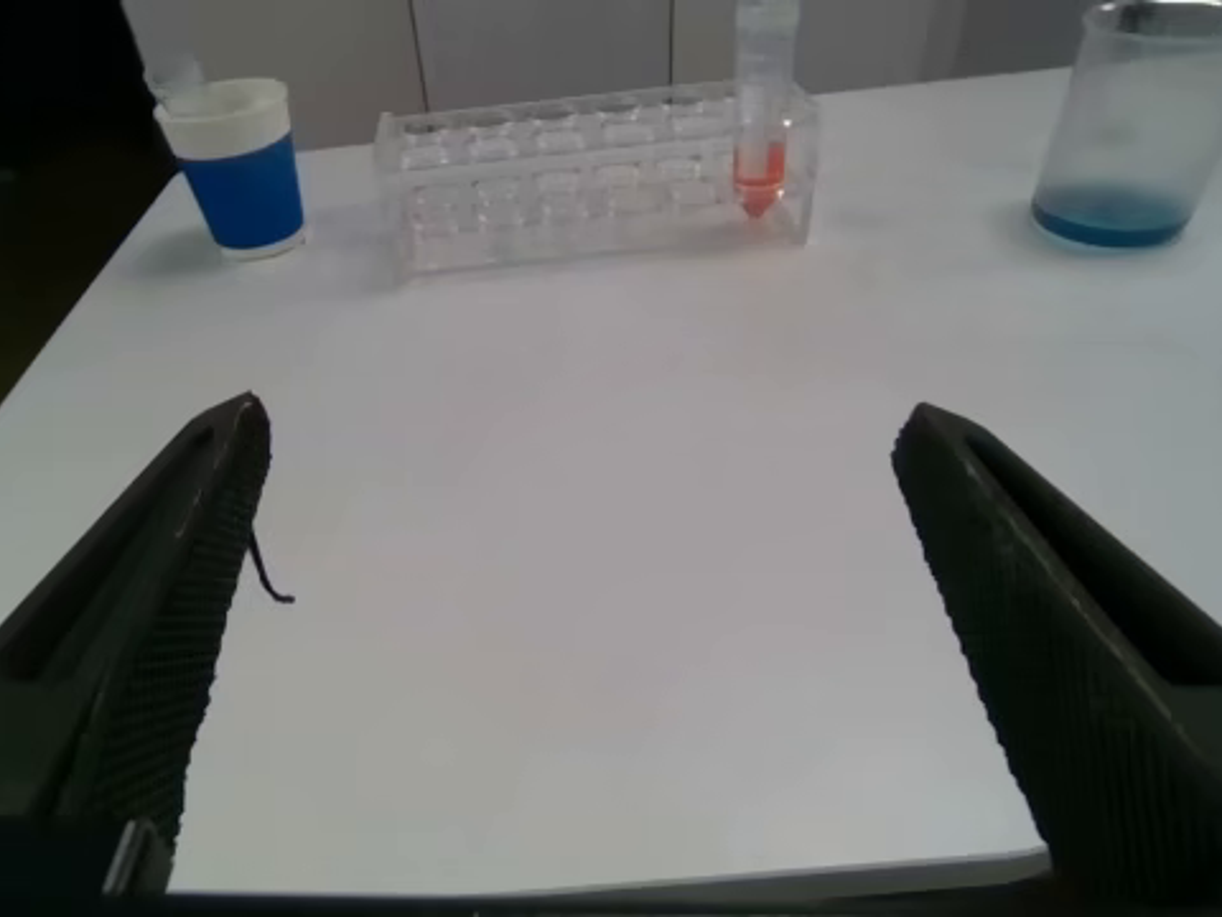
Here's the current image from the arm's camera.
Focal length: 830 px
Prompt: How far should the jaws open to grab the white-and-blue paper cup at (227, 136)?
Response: Approx. 6.2 centimetres.

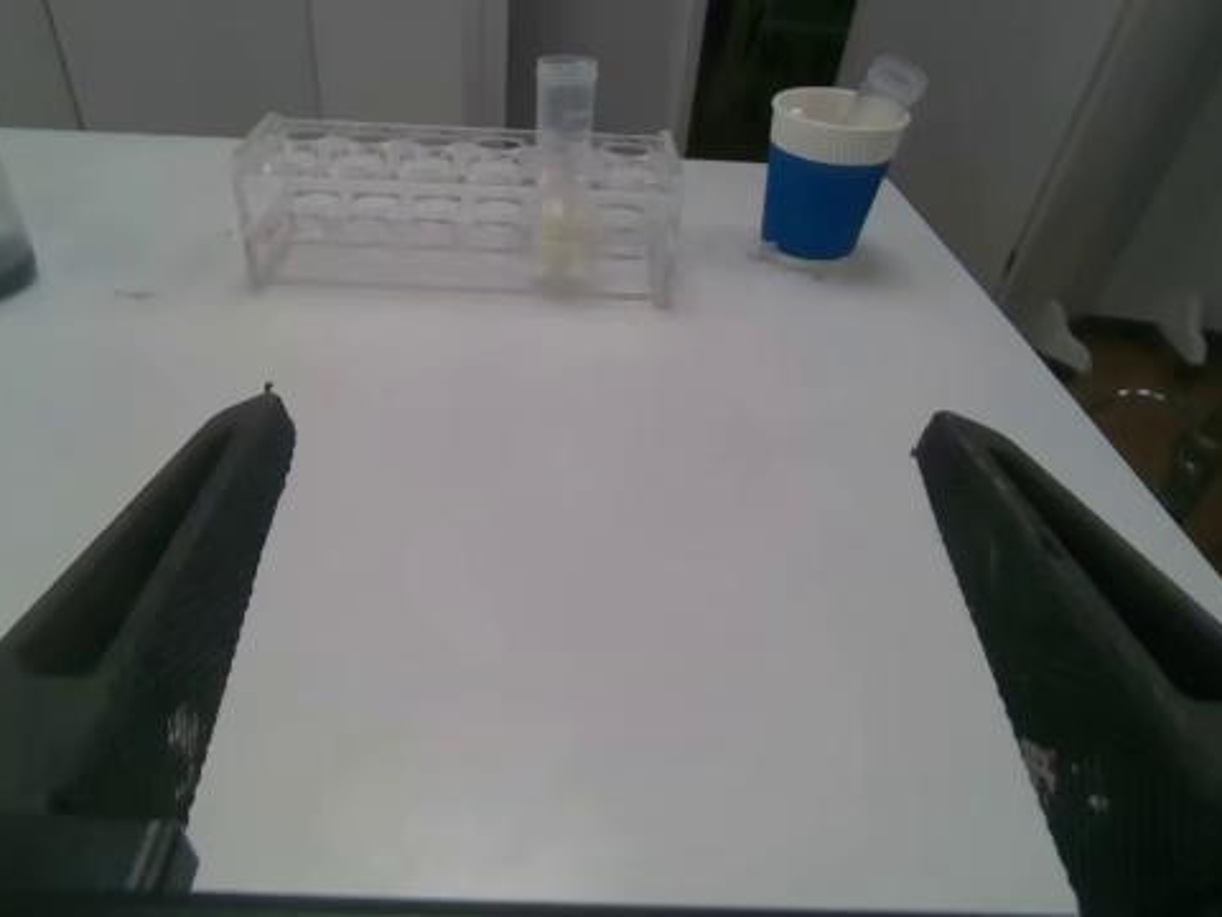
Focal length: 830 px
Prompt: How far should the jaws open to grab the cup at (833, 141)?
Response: Approx. 6.5 centimetres.

